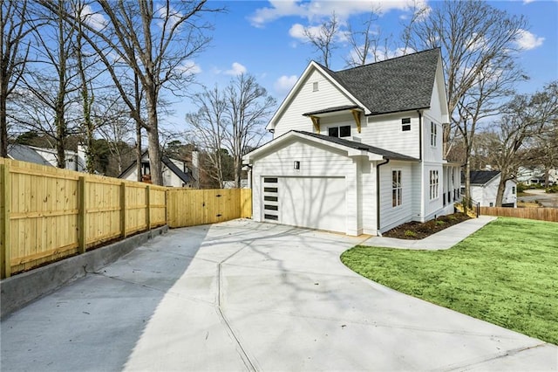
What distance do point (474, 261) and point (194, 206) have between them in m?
10.1

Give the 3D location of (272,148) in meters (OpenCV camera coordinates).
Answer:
(-0.28, -1.60, 12.49)

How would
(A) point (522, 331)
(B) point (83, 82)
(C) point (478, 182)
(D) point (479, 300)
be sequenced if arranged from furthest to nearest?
(C) point (478, 182)
(B) point (83, 82)
(D) point (479, 300)
(A) point (522, 331)

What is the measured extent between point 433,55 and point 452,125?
13934mm

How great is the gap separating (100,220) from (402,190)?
427 inches

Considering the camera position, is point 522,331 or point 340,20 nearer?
point 522,331

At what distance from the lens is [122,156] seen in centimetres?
3450

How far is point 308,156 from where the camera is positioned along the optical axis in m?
11.4

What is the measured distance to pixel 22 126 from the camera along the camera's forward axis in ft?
42.3

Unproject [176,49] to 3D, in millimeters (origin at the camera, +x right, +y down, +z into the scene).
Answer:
(-4531, -6035, 13094)

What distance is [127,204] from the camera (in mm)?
8078

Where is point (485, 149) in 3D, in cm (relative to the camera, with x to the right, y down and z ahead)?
(2492, -437, 3578)

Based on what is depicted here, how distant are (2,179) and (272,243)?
6328 millimetres

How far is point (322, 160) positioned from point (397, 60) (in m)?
9.55

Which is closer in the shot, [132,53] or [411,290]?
[411,290]

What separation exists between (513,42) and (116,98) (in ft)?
89.5

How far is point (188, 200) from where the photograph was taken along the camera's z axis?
12555mm

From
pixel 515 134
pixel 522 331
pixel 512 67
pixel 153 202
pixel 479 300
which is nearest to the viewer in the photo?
pixel 522 331

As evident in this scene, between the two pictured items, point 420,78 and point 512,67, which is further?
point 512,67

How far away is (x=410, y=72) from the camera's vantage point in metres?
15.1

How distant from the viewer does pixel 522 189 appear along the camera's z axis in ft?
182

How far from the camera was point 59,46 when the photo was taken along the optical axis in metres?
12.4

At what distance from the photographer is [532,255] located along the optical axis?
310 inches
